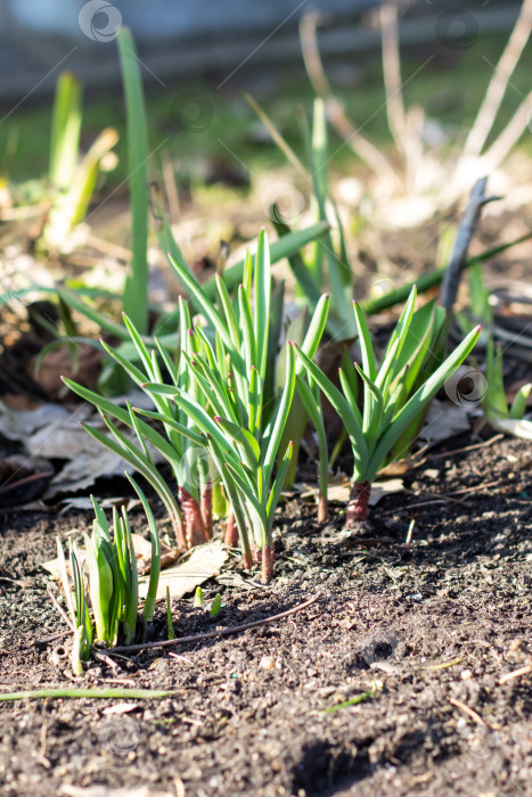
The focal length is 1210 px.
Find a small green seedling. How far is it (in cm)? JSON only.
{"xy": [387, 393], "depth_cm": 50.8}
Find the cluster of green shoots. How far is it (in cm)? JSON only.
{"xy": [253, 413], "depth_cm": 49.1}
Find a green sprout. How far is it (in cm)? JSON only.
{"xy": [173, 429], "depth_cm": 50.8}
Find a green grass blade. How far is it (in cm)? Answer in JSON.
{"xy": [136, 185], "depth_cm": 64.6}
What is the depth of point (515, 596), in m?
0.485
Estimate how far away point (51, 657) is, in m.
0.473
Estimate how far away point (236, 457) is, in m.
0.484
